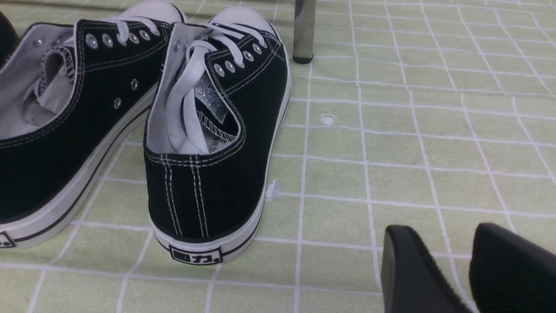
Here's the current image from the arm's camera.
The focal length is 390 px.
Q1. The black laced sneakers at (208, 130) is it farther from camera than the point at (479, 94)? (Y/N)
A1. N

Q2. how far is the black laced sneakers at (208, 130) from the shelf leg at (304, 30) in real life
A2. 19.8 centimeters

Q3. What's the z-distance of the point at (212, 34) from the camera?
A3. 29.3 centimeters

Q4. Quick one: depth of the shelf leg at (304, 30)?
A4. 40.1 centimeters

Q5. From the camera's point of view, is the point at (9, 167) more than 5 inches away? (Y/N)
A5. Y

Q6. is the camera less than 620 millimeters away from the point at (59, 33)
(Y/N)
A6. Y

